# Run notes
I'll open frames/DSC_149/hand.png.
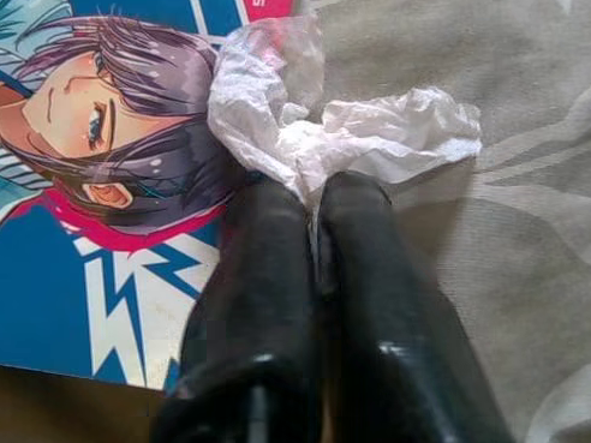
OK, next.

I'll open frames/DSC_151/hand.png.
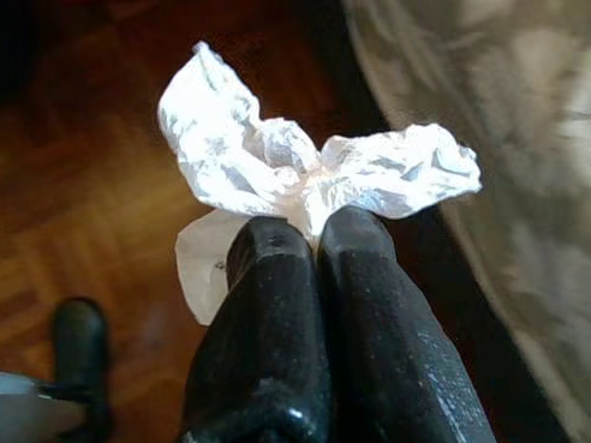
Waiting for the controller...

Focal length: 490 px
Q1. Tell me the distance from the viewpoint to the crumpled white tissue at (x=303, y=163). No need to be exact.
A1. From where the picture was taken, the crumpled white tissue at (x=303, y=163) is about 107 mm away.

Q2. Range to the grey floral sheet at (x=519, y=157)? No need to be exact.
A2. Looking through the camera, the grey floral sheet at (x=519, y=157) is about 307 mm away.

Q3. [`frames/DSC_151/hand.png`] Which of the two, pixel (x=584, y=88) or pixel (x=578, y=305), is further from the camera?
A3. Seen from the camera, of pixel (x=584, y=88) and pixel (x=578, y=305) the further one is pixel (x=578, y=305).

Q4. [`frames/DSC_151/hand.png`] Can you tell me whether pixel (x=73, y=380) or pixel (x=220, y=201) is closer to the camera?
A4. Looking at pixel (x=73, y=380) and pixel (x=220, y=201), the camera sits closer to pixel (x=220, y=201).

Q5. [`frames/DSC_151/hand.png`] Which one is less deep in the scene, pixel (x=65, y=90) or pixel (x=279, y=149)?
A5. Between pixel (x=279, y=149) and pixel (x=65, y=90), the nearer to the camera turns out to be pixel (x=279, y=149).

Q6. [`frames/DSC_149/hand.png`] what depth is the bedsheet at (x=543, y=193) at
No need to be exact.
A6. Looking through the camera, the bedsheet at (x=543, y=193) is about 109 mm away.

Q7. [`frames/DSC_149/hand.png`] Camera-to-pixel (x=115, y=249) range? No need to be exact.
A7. Along the camera's viewing axis, pixel (x=115, y=249) is 95 mm out.

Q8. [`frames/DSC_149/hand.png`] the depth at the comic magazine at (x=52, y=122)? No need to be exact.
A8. From where the picture was taken, the comic magazine at (x=52, y=122) is about 102 mm away.

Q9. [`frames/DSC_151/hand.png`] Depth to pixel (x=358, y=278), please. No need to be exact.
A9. The camera is separated from pixel (x=358, y=278) by 68 mm.

